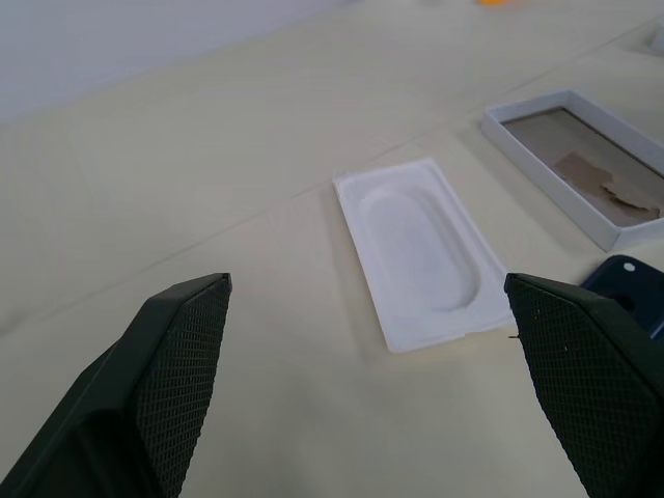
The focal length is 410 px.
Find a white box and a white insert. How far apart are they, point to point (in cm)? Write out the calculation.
White box: at (612, 238), depth ≈ 25.5 cm
White insert: at (434, 274), depth ≈ 25.4 cm
Gap in the image plane ≈ 11.7 cm
Depth gap = 25.5 - 25.4 = 0.1 cm
Distance = √(gap in the image plane² + depth gap²) = √(11.7² + 0.1²) = 11.7 cm
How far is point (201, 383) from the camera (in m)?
0.08
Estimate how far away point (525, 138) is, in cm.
33.9
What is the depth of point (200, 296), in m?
0.08
